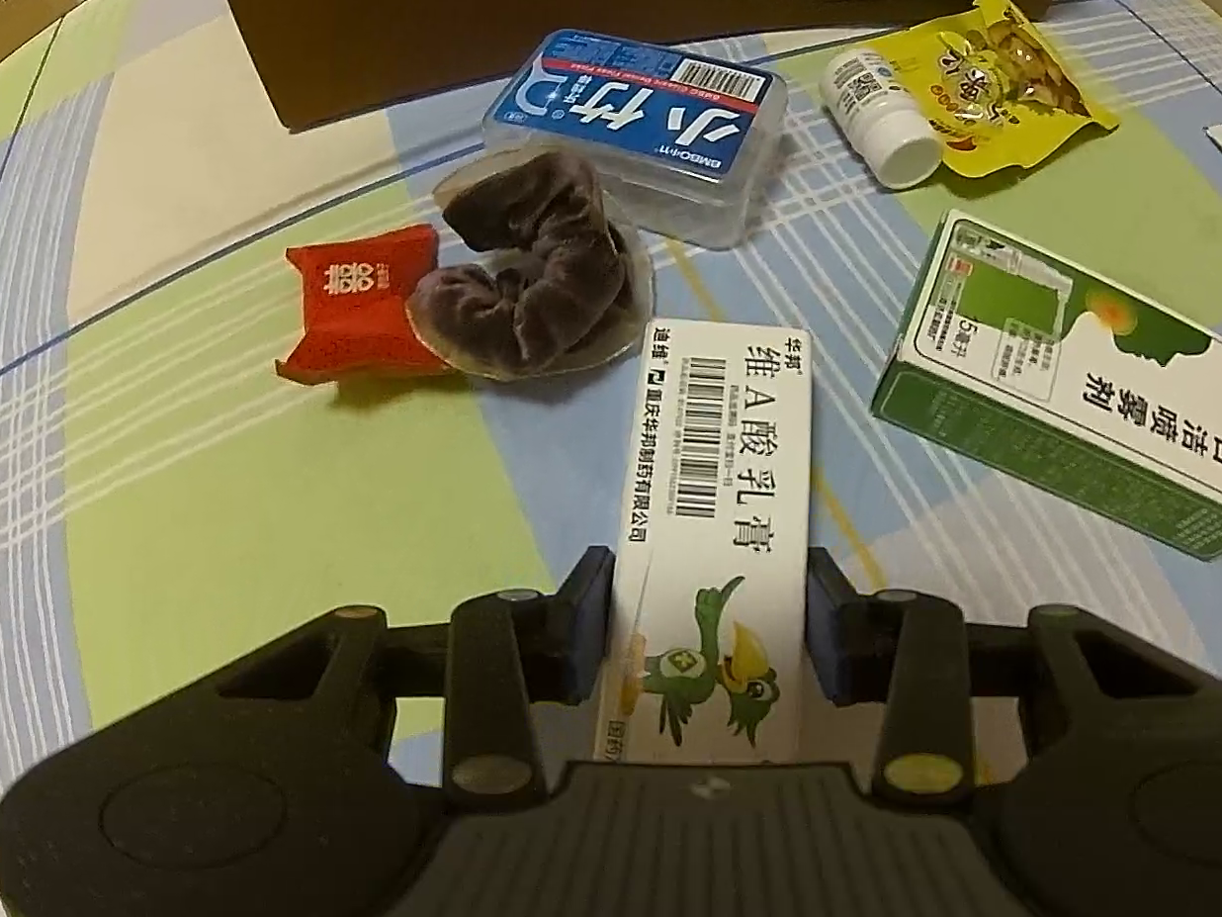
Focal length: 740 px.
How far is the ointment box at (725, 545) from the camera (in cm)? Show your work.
True size ~ 3.7 cm
Endpoints: (620, 539), (807, 551)
Size in pixels = sqrt((807 - 620)**2 + (551 - 539)**2) = 187 px
Depth = focal length * true size / size in pixels = 740 * 3.7 / 187 = 14.6 cm
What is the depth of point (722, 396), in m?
0.16
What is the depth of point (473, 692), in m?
0.07
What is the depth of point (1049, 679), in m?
0.08
